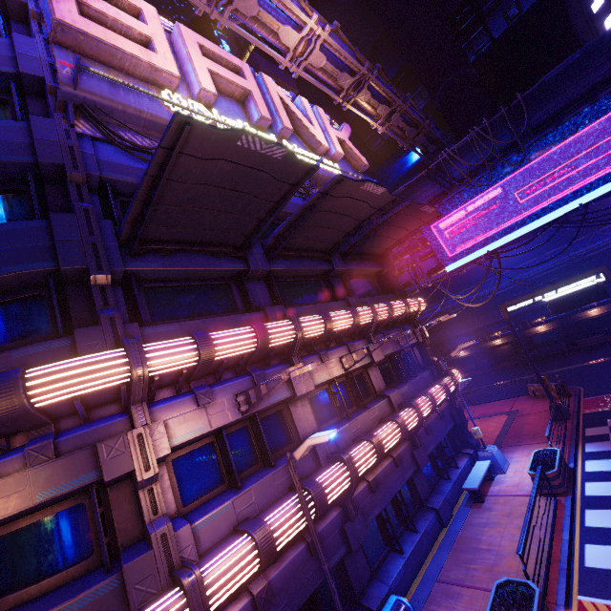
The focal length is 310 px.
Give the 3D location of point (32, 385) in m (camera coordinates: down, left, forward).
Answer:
(1.46, 4.98, 5.58)

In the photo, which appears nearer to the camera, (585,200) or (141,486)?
(141,486)

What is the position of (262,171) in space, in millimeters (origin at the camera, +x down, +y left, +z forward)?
(-3456, 1119, 7871)

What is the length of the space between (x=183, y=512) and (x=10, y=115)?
11675 mm

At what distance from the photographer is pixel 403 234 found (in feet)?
54.9

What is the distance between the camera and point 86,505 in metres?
6.18

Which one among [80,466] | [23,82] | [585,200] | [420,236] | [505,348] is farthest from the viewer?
[505,348]

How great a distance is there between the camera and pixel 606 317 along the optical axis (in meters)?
33.6

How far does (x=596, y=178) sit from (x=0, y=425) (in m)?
25.4

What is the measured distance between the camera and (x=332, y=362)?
1196 centimetres

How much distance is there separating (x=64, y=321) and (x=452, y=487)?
1594 cm

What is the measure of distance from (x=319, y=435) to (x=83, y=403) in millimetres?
4983

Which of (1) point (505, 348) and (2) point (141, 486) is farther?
(1) point (505, 348)

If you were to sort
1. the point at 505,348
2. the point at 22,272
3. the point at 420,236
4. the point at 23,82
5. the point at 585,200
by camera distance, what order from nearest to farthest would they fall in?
the point at 22,272 → the point at 23,82 → the point at 585,200 → the point at 420,236 → the point at 505,348

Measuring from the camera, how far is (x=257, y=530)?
678 centimetres

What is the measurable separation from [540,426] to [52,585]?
22072mm

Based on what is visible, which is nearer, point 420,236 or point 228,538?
point 228,538

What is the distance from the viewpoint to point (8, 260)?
6.73 m

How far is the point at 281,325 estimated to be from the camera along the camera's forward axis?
9812 mm

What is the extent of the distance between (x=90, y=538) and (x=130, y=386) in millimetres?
3097

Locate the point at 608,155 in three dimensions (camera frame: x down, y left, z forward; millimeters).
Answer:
(-7783, -15689, 15812)

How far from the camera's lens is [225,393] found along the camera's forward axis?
8.49 m

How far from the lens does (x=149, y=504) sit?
20.5 feet
